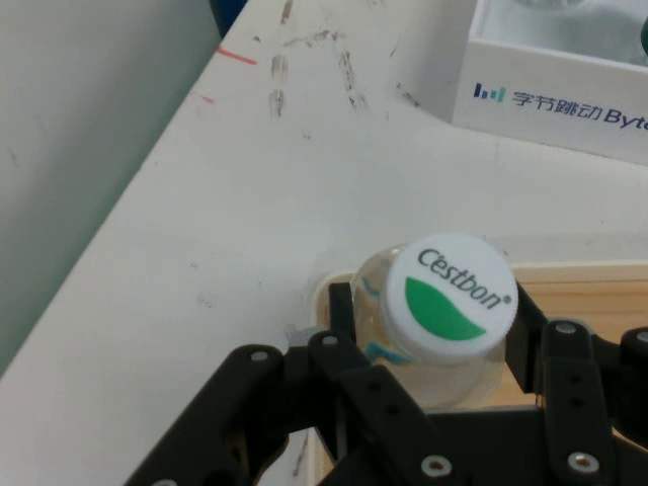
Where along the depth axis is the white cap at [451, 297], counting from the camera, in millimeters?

about 165 mm

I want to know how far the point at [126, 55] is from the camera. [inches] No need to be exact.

about 23 in

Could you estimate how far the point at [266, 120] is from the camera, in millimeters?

about 424 mm

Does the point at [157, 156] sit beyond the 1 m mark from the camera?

no

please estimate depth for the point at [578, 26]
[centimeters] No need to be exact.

about 43 cm

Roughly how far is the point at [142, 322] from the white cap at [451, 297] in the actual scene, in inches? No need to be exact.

about 10 in

